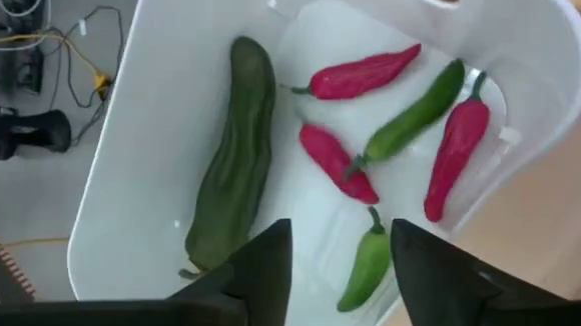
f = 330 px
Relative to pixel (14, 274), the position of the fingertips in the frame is higher.
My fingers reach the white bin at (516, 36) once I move 1.7 inches to the right, 2.4 inches up and 0.2 inches back.
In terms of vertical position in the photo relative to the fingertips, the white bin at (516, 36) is further up.
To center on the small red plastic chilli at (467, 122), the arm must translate right.
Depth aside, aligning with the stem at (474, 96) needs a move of 2.3 inches to the right and 1.6 inches up.
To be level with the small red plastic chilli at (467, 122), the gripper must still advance 1.4 inches.
